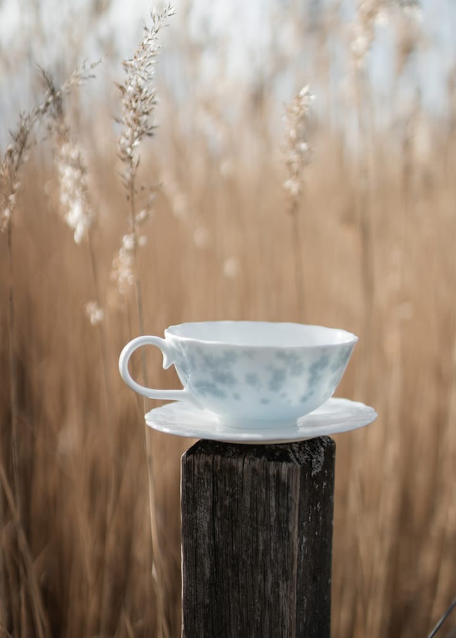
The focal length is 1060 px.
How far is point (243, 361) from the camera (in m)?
0.641
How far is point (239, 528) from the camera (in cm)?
65.6
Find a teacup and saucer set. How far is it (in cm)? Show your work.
Location: (253, 382)
Edges: (120, 372), (373, 408)
Size in pixels = √((373 - 120)² + (408 - 372)²) = 256 px
Actual size ≈ 15.8 cm
Depth = focal length × actual size / size in pixels = 1060 × 15.8 / 256 = 65.4 cm
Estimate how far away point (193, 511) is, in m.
0.668
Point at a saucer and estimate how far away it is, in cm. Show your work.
Location: (303, 429)
Edges: (148, 425), (375, 417)
Size in pixels = √((375 - 148)² + (425 - 417)²) = 227 px
Actual size ≈ 14.2 cm
Depth = focal length × actual size / size in pixels = 1060 × 14.2 / 227 = 66.3 cm
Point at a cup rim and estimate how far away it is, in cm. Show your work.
Location: (262, 346)
Edges: (164, 331), (358, 339)
Size in pixels = √((358 - 164)² + (339 - 331)²) = 194 px
Actual size ≈ 12.2 cm
Depth = focal length × actual size / size in pixels = 1060 × 12.2 / 194 = 66.7 cm
